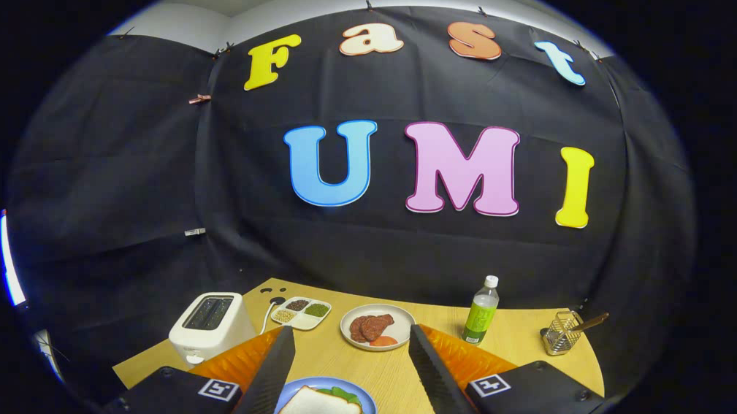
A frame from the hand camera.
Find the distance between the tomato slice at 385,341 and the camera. 0.49 meters
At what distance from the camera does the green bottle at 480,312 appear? 0.43 meters
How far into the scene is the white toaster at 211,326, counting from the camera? 0.32 meters
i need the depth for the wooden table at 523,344 0.42 meters
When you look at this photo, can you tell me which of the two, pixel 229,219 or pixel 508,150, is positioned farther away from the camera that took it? pixel 229,219
